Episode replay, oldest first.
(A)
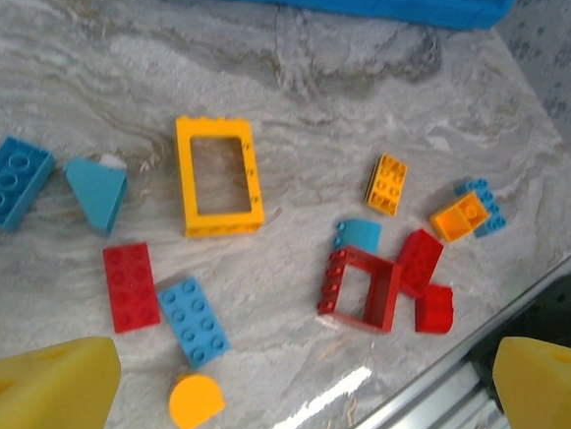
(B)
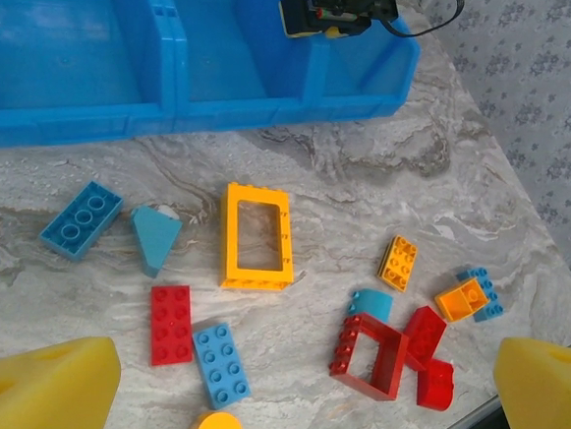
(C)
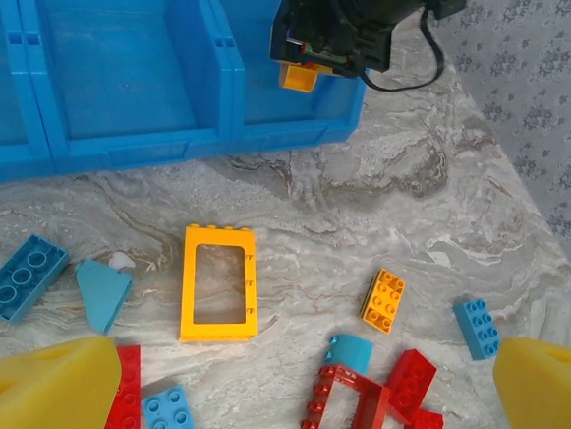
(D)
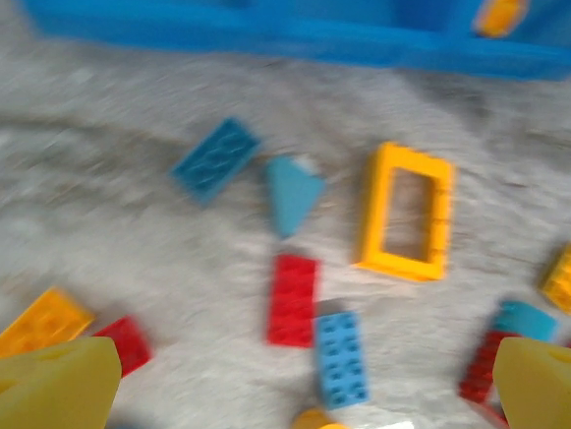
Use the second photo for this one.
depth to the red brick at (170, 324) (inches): 12
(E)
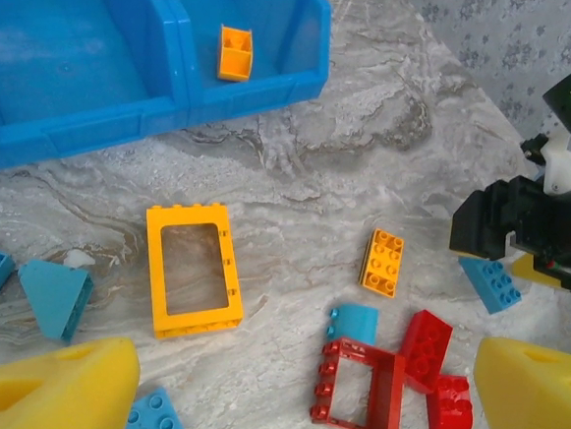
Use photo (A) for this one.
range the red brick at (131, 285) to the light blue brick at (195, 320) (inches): 2
